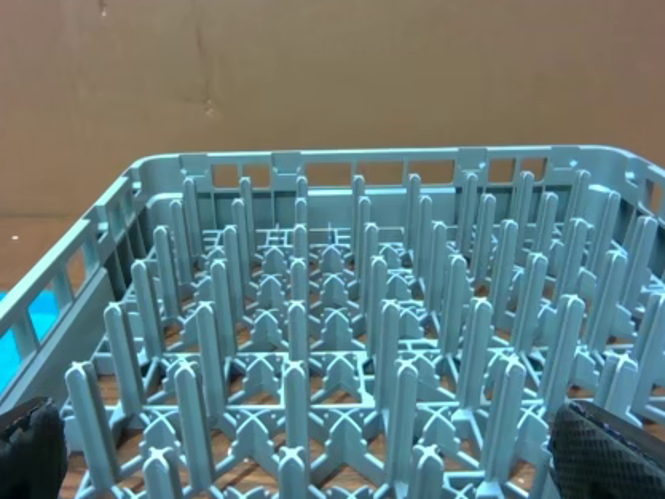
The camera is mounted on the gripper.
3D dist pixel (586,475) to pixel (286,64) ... 53 cm
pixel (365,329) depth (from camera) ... 41 cm
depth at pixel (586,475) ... 9 cm
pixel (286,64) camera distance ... 55 cm
